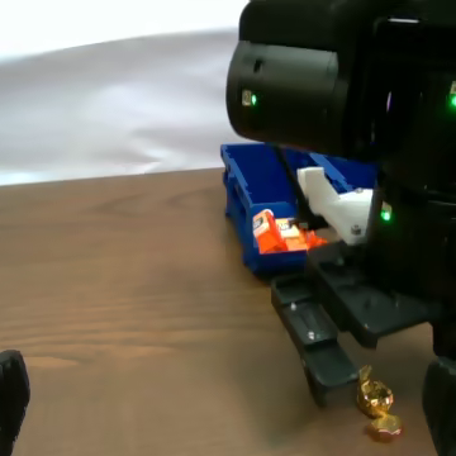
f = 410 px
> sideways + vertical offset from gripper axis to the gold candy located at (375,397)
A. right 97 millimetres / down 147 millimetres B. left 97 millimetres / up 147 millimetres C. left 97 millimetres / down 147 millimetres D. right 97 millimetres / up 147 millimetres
A
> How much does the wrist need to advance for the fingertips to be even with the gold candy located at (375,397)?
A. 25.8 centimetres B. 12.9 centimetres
B
